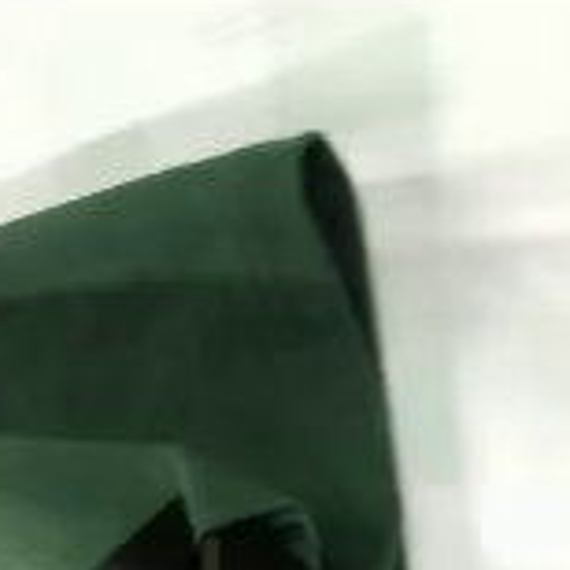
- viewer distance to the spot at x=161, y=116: 23 cm.
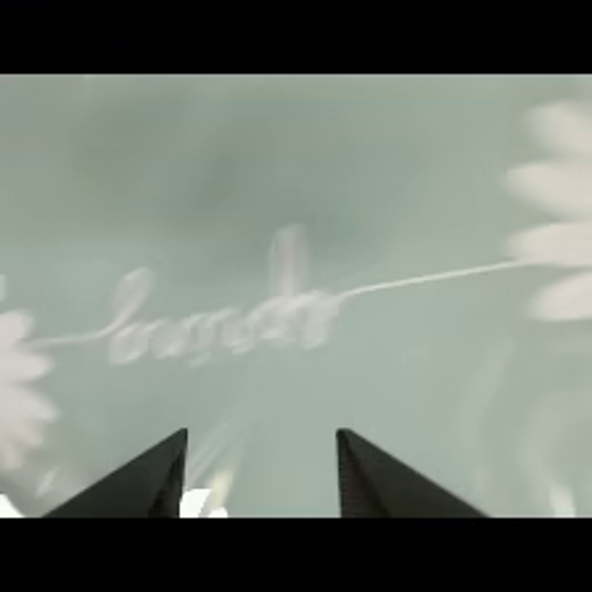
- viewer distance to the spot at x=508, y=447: 23 cm.
